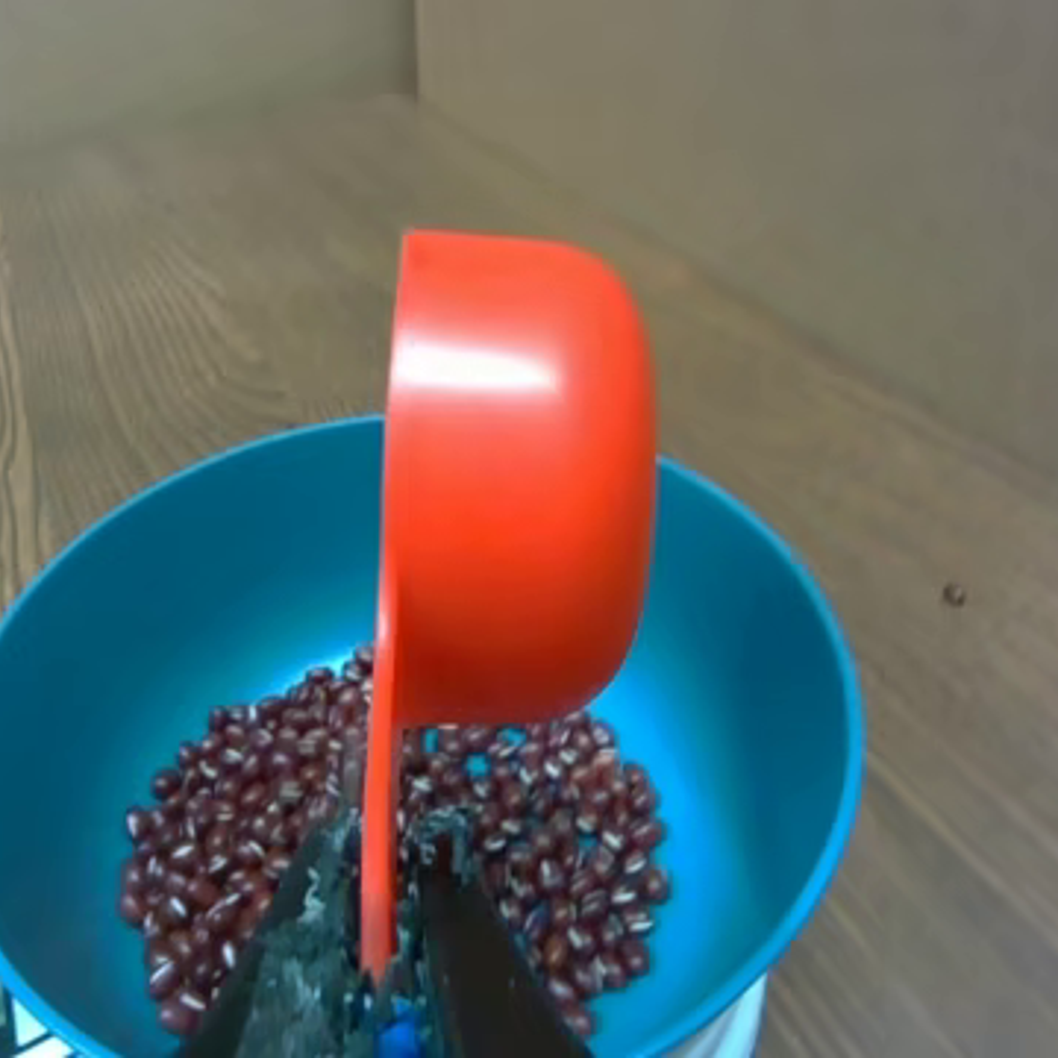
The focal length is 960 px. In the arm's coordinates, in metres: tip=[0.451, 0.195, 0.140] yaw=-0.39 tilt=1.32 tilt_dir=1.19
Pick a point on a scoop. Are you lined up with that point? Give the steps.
Scoop: pixel (521, 386)
Spot straight below the gripper: (405, 875)
Offset right in the image ~ 0.013 m
Offset up in the image ~ 0.032 m
Image right, in the arm's axes = (cos(yaw), sin(yaw)) = (cos(-0.39), sin(-0.39)) = (0.925, -0.380)
Image up, in the arm's axes = (-sin(yaw), cos(yaw)) = (0.380, 0.925)
Move = offset right * image right + offset up * image up = 0.013 * (0.925, -0.380) + 0.032 * (0.380, 0.925) = (0.024, 0.025) m
Target = tip + move = (0.451, 0.195) + (0.024, 0.025) = (0.475, 0.220) m
Length of the move = sqrt(0.024**2 + 0.025**2) = 0.035 m
Lined up (within 0.02 m)? 0.035 >= 0.02, so no
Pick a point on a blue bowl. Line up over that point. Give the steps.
Blue bowl: pixel (210, 598)
Spot straight below the gripper: (405, 875)
Offset right in the image ~ -0.053 m
Offset up in the image ~ 0.126 m
Image right, in the arm's axes = (cos(yaw), sin(yaw)) = (cos(-0.39), sin(-0.39)) = (0.925, -0.380)
Image up, in the arm's axes = (-sin(yaw), cos(yaw)) = (0.380, 0.925)
Move = offset right * image right + offset up * image up = -0.053 * (0.925, -0.380) + 0.126 * (0.380, 0.925) = (-0.001, 0.137) m
Target = tip + move = (0.451, 0.195) + (-0.001, 0.137) = (0.450, 0.332) m
Length of the move = sqrt((-0.001)**2 + 0.137**2) = 0.137 m
Lined up to begin with (within 0.02 m)? 0.137 >= 0.02, so no
